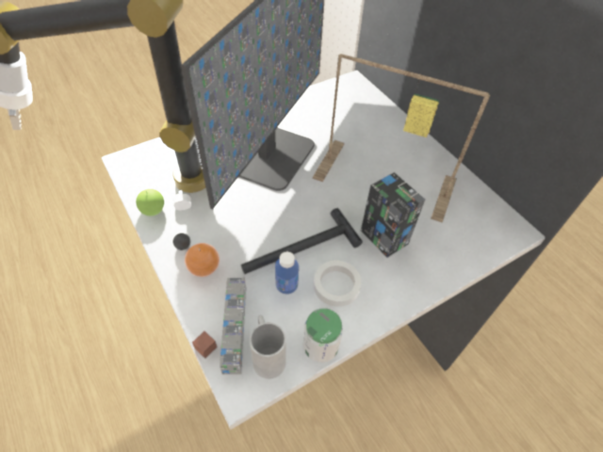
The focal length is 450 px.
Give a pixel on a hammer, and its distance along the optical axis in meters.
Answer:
(308,242), 1.048 meters

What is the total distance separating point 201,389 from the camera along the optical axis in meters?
1.749

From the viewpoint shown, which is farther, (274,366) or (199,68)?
(274,366)

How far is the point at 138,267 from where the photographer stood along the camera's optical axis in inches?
81.64

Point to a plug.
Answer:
(182, 201)

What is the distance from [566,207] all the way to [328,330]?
62.7 centimetres

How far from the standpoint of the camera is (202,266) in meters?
0.964

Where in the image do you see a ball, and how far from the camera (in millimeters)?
(181,241), 1024 millimeters

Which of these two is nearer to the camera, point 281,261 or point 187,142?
point 281,261

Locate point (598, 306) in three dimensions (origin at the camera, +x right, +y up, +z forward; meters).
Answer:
(1.329, -0.360, 2.021)

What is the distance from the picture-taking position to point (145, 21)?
80.6cm

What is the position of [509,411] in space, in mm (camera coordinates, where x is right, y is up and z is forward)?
(796, -713, 1731)

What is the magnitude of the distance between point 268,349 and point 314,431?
92.2cm

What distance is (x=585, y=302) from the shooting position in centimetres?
203.1

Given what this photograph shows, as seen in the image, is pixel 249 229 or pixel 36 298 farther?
pixel 36 298

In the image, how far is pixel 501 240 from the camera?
109.8 centimetres

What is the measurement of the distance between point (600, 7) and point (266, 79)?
2.130 ft

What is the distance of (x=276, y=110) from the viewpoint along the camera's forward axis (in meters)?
1.140

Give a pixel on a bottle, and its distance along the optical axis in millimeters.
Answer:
(286, 273), 930 millimeters

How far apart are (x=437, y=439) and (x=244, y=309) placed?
1126mm

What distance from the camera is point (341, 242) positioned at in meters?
1.080
